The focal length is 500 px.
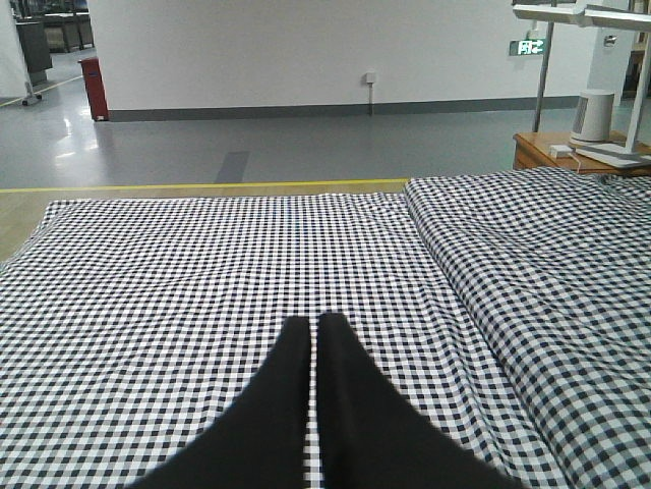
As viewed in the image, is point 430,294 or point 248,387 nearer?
point 248,387

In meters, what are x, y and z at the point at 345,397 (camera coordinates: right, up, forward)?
(0.005, -0.028, 0.081)

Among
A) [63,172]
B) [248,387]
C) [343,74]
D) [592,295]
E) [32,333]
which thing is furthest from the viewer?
[343,74]

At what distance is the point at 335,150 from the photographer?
3.723 meters

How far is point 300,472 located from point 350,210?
1.312 metres

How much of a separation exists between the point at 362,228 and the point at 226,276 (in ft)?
1.250

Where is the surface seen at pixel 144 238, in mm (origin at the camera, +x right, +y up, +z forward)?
(-417, -38, 1250)

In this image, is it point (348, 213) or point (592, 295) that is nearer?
point (592, 295)

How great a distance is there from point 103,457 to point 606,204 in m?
1.091

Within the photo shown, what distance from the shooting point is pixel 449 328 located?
2.841ft

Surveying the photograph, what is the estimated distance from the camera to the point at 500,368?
77.6 centimetres

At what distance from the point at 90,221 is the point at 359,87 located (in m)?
3.601

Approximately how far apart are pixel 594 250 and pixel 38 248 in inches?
47.99

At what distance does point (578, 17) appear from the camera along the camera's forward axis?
1.433 metres

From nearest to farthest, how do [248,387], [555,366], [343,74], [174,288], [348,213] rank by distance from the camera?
[248,387], [555,366], [174,288], [348,213], [343,74]

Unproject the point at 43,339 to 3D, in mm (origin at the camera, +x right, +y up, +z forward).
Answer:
(-468, -201, 882)

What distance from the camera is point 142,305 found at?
38.18 inches

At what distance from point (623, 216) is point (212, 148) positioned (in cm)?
319.1

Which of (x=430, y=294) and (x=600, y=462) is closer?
(x=600, y=462)

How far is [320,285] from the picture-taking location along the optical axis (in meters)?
1.018

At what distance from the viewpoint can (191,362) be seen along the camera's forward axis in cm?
80.7

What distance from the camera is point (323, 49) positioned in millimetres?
4446

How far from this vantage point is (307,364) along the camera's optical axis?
0.311ft
